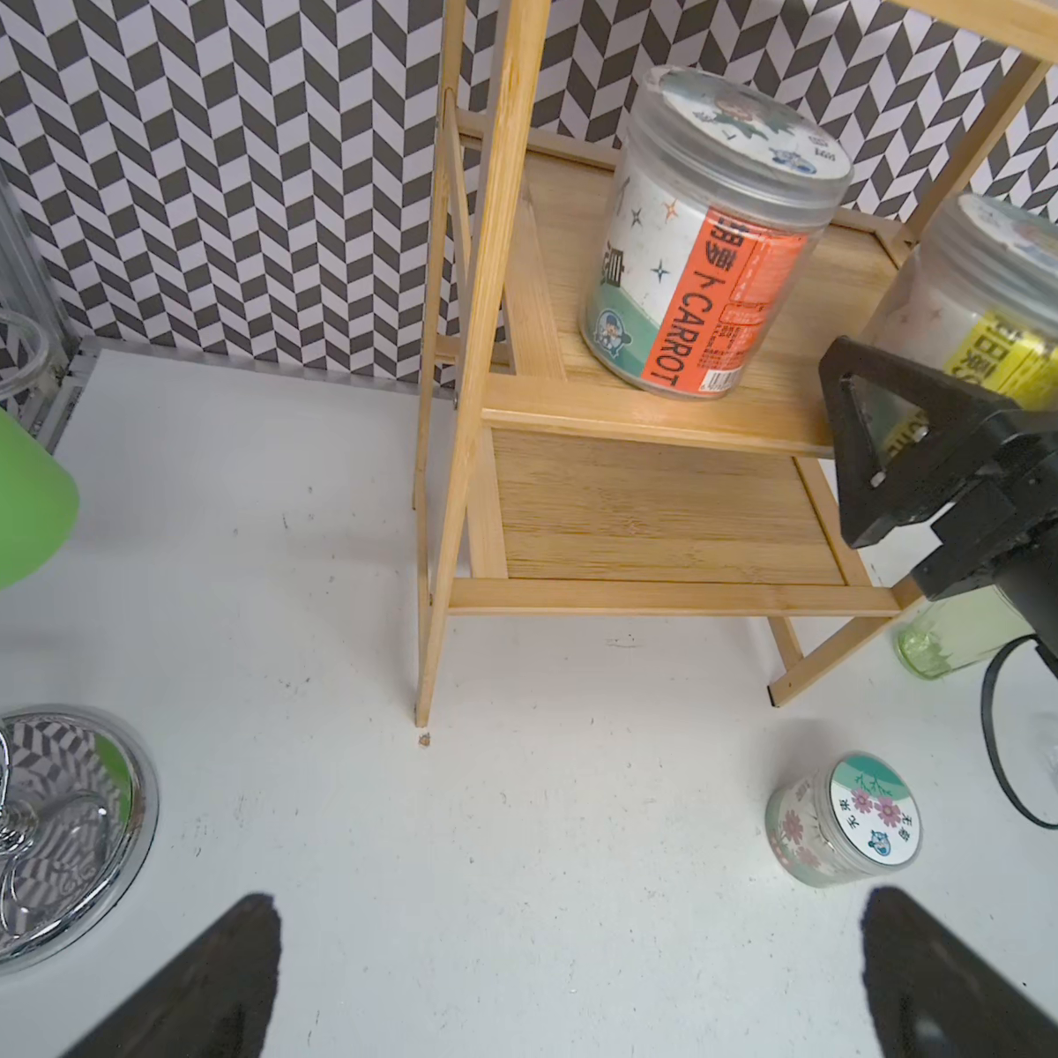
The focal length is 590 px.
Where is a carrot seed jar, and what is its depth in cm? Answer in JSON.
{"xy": [734, 174], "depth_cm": 19.5}
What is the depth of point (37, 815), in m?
0.37
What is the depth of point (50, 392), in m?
0.55
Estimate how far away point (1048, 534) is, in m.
0.21
